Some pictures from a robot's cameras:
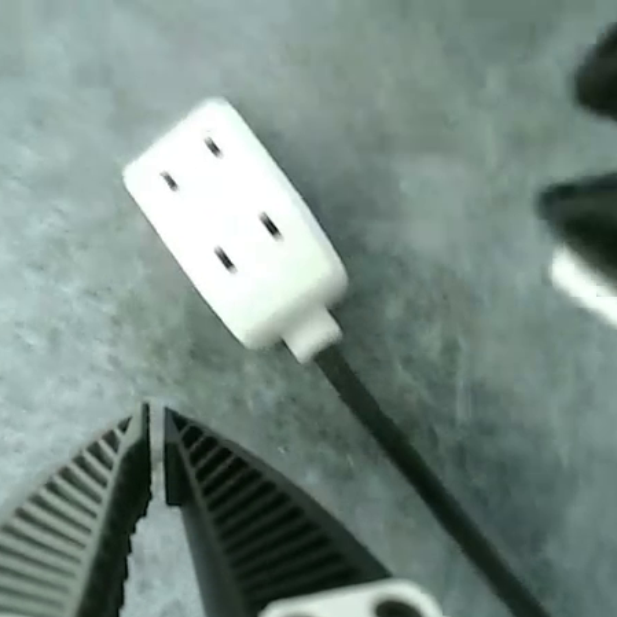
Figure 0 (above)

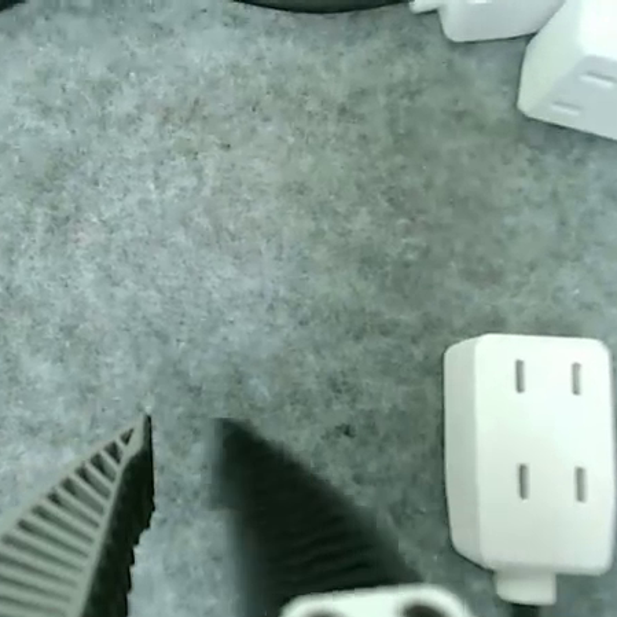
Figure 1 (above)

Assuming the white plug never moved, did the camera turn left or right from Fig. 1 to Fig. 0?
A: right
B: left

A

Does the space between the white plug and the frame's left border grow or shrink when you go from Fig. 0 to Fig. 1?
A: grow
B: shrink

A

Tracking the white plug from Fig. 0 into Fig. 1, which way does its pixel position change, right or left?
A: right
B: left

A

